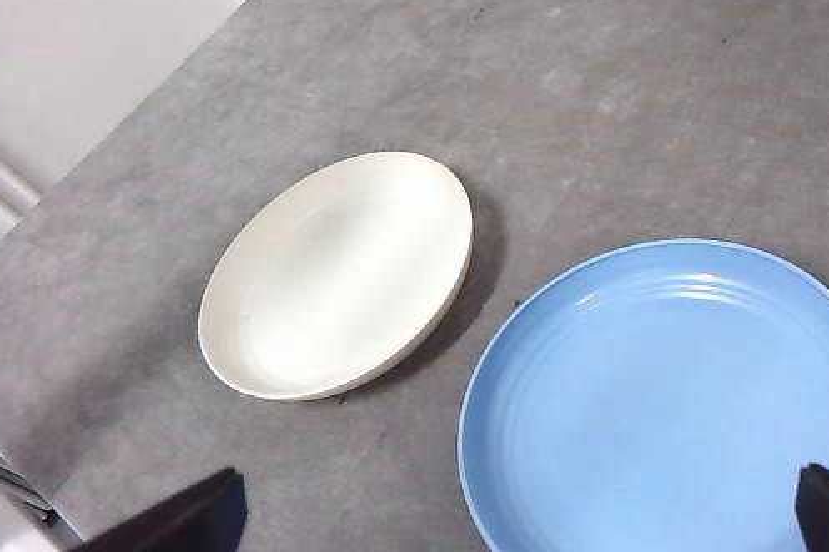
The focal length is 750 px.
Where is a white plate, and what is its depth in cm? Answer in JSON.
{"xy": [346, 270], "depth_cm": 51.9}
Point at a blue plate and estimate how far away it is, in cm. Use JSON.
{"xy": [649, 404], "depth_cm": 37.7}
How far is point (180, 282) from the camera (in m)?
0.584
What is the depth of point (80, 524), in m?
0.475
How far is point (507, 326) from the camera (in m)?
0.406
